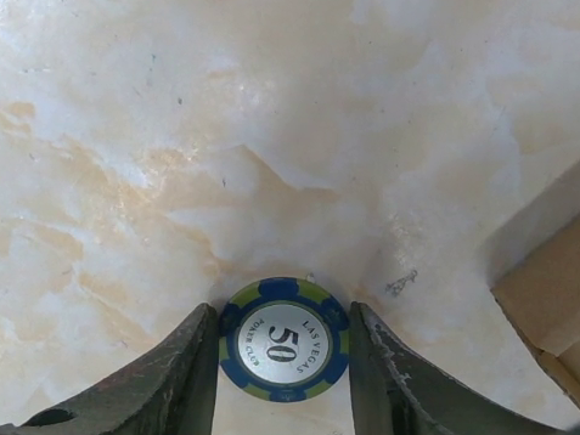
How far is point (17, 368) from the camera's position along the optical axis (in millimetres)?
158

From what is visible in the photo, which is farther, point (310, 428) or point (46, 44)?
point (310, 428)

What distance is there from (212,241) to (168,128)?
0.105ft

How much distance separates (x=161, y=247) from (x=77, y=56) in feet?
0.172

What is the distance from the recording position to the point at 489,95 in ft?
0.431

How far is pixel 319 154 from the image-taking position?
13.7cm

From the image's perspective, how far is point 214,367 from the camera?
0.115m

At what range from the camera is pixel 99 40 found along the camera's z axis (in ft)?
0.427

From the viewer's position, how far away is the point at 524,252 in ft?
0.468

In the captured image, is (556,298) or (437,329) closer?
(556,298)

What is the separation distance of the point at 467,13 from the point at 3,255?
0.138m

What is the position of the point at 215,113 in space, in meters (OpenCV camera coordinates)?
(-0.019, -0.026, 0.134)

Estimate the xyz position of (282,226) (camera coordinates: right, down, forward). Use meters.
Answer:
(-0.002, 0.003, 0.143)

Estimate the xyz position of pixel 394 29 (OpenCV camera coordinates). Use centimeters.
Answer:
(2.5, -4.5, 12.8)

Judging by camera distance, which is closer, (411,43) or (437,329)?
(411,43)

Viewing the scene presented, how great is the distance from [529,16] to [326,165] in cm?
6.0

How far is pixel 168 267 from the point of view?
147 mm

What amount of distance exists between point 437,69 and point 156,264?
0.090 meters

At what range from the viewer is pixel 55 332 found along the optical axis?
0.154m

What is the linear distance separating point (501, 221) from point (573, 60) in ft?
0.142

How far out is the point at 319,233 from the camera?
14.3 cm
